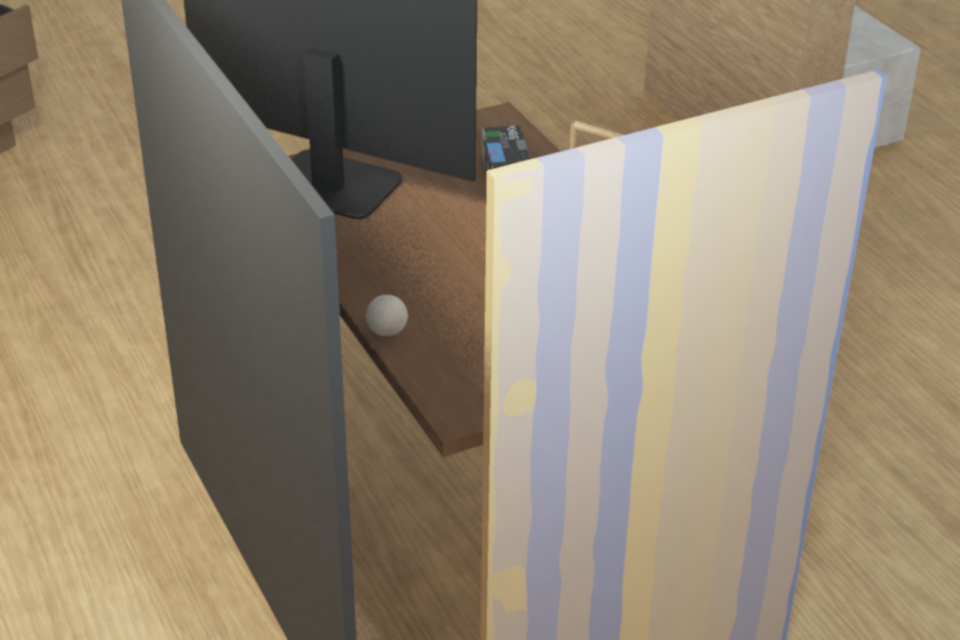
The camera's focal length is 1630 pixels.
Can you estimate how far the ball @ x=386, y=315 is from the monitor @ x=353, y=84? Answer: around 0.48 metres
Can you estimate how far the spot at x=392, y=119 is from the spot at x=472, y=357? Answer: around 0.51 metres
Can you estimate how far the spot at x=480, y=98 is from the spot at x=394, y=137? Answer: around 1.70 metres
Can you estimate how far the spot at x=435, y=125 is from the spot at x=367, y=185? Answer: around 0.23 metres
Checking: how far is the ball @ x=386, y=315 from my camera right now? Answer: around 2.60 metres
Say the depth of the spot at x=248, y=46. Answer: around 2.91 metres
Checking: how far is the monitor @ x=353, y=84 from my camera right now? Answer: around 2.86 metres
